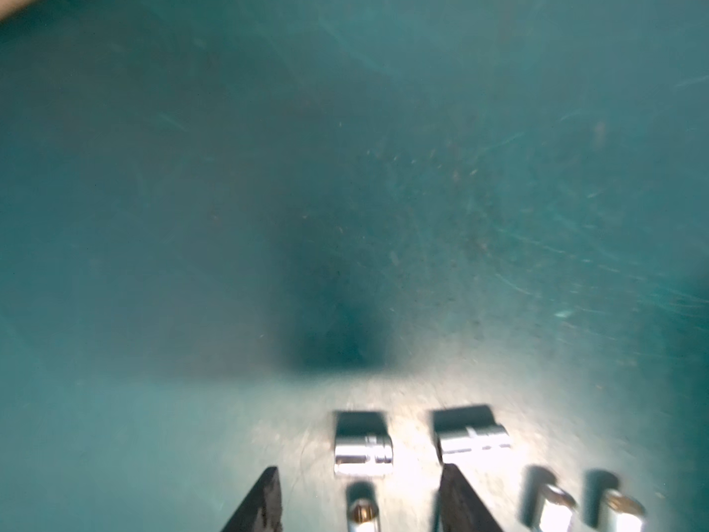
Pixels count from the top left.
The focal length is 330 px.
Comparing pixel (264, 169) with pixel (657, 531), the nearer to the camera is pixel (264, 169).
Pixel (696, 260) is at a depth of 0.121 m.
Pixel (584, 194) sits 0.118 m from the camera.
